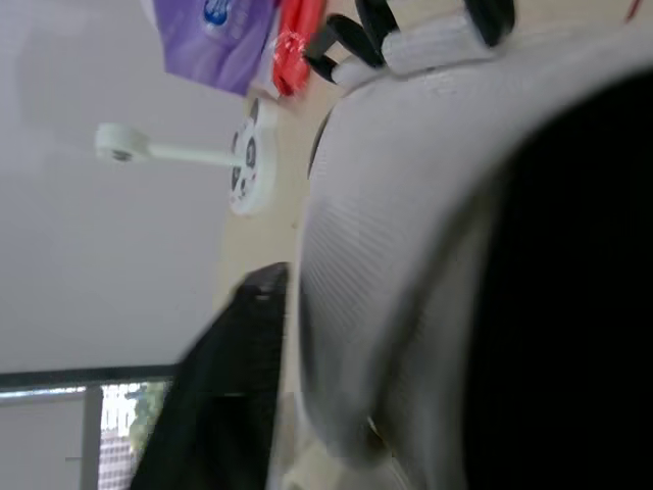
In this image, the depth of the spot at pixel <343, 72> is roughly 9 centimeters.
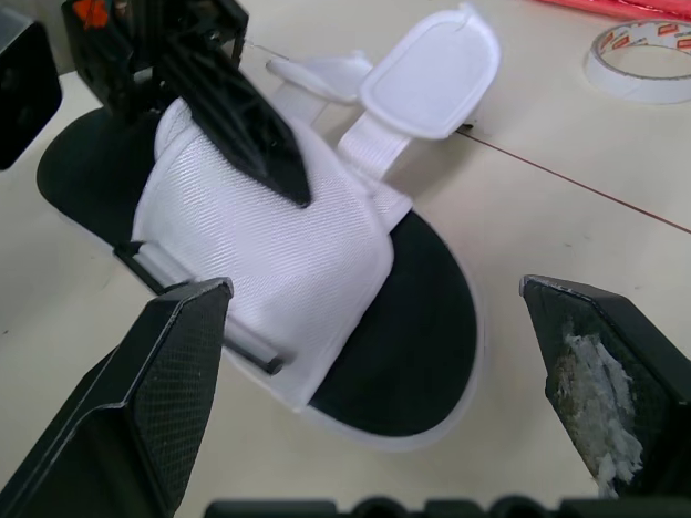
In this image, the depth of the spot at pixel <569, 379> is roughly 8 centimeters.
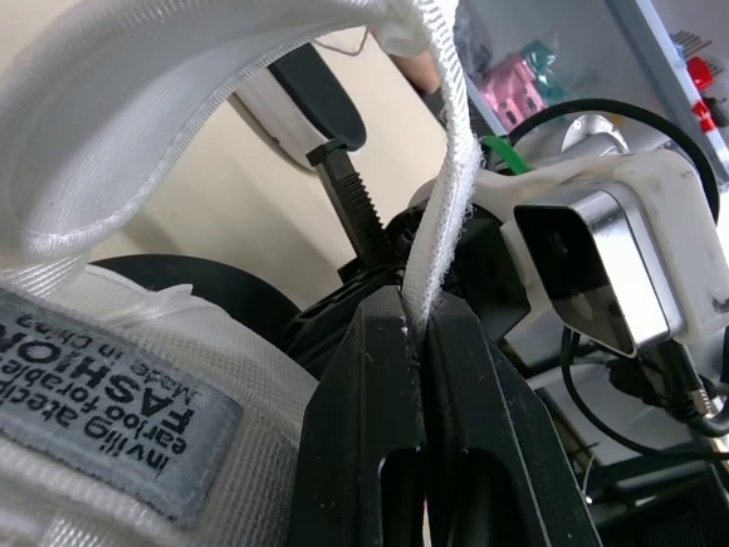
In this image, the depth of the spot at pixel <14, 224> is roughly 8 centimeters.
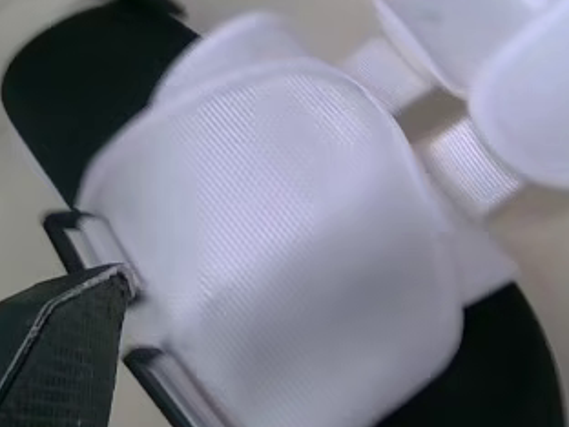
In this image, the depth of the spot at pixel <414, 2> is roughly 23 centimeters.
